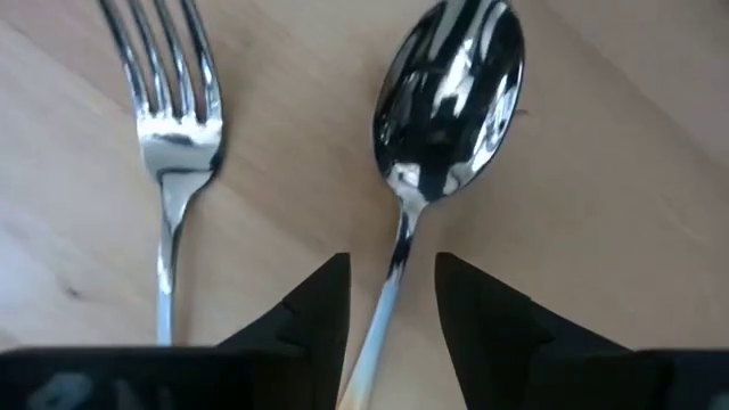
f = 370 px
Estimate how far from the lens the spoon at (451, 103) is. Roughly is fine. -> The distance between the lens and the spoon at (451, 103) is 0.09 m.
Pixel (620, 264): more than 0.063 m from the lens or not? -> Yes
Tell me the distance from the camera to pixel (309, 87). Roughly is fine. -> From where the picture was taken, pixel (309, 87) is about 0.10 m away.
